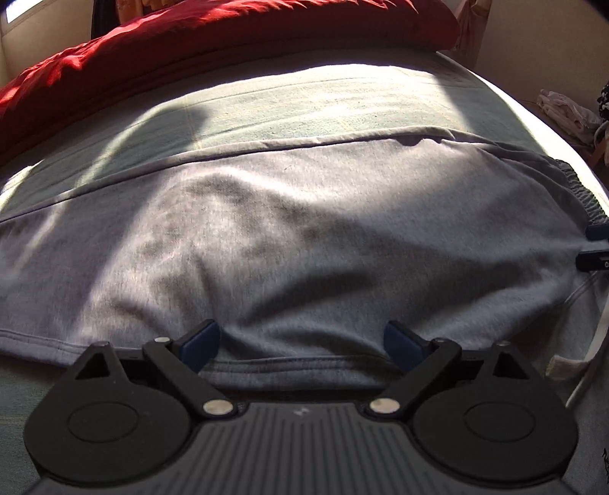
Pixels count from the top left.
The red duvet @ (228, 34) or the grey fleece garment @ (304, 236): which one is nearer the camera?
The grey fleece garment.

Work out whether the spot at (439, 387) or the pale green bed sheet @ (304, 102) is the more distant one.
The pale green bed sheet @ (304, 102).

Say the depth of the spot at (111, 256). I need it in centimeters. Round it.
19 cm.

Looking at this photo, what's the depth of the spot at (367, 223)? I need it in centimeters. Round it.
19 cm.

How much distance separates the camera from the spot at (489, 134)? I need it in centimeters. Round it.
32 cm.

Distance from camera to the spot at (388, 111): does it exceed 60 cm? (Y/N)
N.

